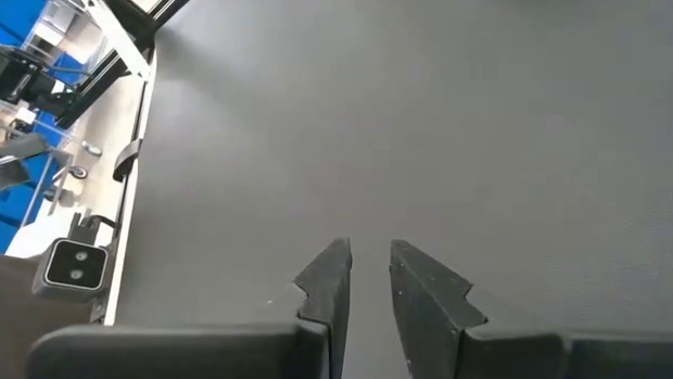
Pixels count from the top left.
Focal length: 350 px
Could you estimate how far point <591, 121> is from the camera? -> 0.149 metres from the camera.
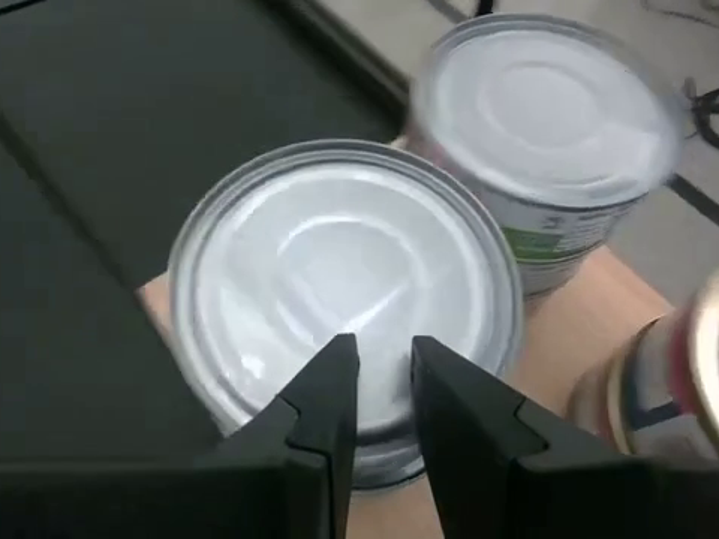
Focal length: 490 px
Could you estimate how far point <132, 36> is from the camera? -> 0.359 metres from the camera.
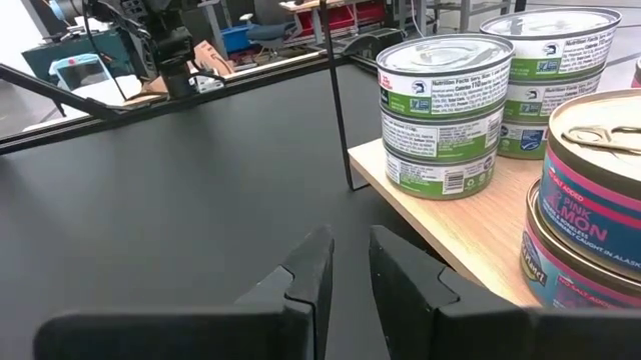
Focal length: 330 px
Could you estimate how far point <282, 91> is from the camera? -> 0.635 metres from the camera.
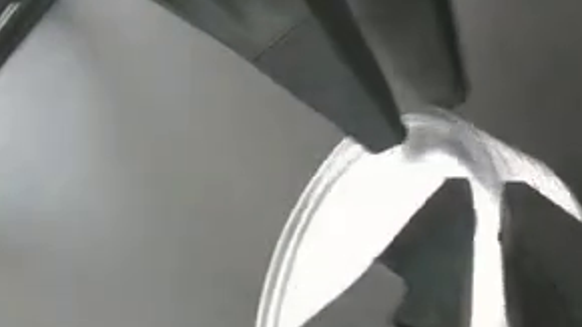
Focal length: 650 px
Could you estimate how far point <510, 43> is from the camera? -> 0.191 metres from the camera.
